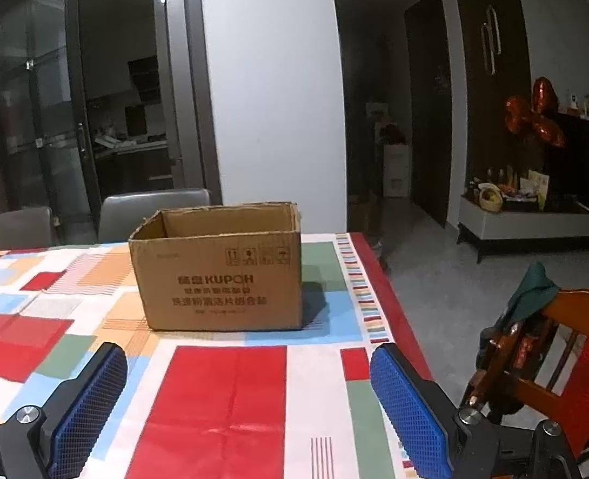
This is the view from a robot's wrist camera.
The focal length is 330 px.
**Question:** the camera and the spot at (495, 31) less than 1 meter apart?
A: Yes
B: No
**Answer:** B

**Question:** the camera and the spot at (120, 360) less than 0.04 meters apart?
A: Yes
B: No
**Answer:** B

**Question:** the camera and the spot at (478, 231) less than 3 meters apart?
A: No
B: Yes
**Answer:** B

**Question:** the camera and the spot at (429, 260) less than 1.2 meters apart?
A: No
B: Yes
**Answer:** A

